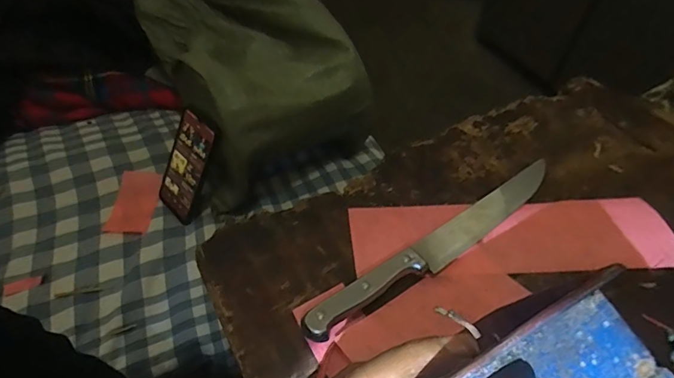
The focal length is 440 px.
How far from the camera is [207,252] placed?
14.89 inches

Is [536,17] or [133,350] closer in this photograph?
[133,350]

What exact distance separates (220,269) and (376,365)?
202 millimetres

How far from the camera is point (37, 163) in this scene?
67.8 centimetres

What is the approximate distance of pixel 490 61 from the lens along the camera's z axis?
1509mm

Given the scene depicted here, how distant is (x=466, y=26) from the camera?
148.8 centimetres

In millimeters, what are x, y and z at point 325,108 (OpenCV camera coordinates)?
(-19, -108, 597)

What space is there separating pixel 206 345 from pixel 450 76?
1.246 meters

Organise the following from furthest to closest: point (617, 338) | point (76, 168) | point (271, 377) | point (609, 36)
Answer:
1. point (609, 36)
2. point (76, 168)
3. point (271, 377)
4. point (617, 338)

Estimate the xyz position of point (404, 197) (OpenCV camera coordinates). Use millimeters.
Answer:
(62, 9, 435)

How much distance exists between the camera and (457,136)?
19.11 inches

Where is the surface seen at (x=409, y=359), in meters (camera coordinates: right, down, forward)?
(0.031, 0.075, 0.200)

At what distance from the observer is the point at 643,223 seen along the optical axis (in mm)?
422

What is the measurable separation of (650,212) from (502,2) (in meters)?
1.202

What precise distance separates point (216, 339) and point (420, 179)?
323mm

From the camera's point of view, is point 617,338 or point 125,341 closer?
point 617,338

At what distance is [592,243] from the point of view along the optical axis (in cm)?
40.5

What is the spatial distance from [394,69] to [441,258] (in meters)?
1.202

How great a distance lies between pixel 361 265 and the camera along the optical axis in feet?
1.246

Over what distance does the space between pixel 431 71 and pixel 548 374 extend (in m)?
1.415

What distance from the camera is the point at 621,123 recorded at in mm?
513

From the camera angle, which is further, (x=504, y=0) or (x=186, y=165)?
(x=504, y=0)

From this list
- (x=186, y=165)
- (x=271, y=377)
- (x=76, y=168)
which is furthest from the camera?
(x=76, y=168)
